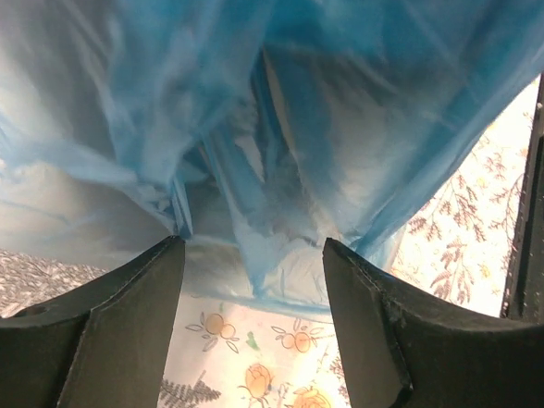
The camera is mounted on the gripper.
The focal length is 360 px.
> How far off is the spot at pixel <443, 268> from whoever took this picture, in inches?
It's roughly 12.1 inches from the lens.
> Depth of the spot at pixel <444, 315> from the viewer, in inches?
Close to 2.9 inches.
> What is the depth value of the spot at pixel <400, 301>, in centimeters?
Maybe 8.4 centimeters.
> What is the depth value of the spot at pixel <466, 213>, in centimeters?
The spot at pixel <466, 213> sits about 34.3 centimeters away.
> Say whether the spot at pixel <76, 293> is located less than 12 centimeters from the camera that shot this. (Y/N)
Y
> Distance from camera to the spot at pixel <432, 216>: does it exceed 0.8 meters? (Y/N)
N
